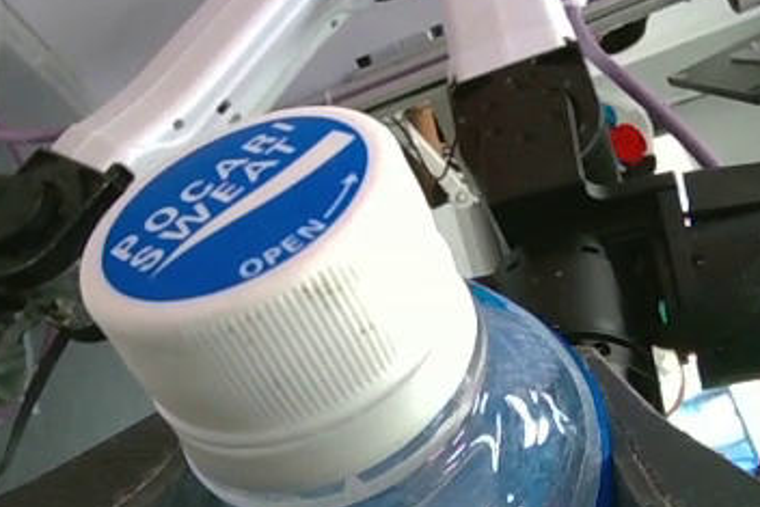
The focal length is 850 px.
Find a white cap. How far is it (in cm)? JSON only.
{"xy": [275, 285], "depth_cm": 7.4}
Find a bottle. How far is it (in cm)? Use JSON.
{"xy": [396, 436], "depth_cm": 8.5}
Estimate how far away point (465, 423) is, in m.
0.092
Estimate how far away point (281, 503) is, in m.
0.087
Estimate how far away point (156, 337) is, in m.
0.075
